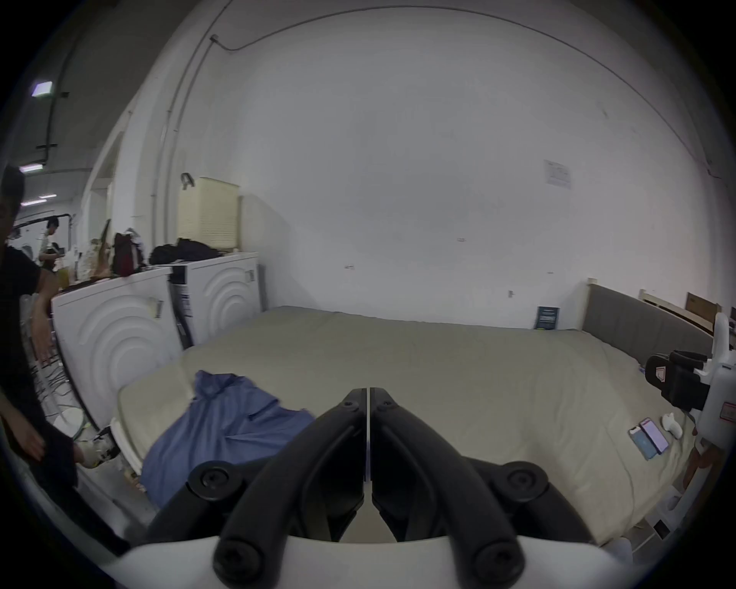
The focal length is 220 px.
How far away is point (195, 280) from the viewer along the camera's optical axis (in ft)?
2.603

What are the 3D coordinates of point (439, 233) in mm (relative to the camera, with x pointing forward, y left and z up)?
(1164, -407, 350)

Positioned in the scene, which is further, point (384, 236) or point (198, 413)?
point (384, 236)

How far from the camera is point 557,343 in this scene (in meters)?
0.834

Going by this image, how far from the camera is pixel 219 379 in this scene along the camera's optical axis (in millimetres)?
535

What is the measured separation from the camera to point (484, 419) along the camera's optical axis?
18.19 inches

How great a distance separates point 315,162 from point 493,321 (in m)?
1.521

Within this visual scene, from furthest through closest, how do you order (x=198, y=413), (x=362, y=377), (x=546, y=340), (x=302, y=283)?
(x=302, y=283) > (x=546, y=340) > (x=362, y=377) > (x=198, y=413)

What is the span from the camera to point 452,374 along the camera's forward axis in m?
0.676

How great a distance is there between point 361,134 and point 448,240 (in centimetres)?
85.9

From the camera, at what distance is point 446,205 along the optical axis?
3.675 feet

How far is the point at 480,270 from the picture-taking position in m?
1.151

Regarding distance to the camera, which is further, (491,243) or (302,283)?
(302,283)

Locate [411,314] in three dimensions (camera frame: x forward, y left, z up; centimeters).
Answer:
(130.5, -26.6, -11.8)

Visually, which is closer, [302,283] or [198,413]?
[198,413]

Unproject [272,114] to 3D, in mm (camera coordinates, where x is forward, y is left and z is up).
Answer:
(1200, 741, 1401)

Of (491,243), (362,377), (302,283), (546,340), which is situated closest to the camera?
(362,377)

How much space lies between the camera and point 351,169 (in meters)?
1.193

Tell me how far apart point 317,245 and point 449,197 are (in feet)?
2.830

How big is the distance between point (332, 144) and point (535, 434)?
5.530 ft

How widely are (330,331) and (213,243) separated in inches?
36.21

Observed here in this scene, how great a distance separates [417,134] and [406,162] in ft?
0.666

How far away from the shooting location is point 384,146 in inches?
43.90
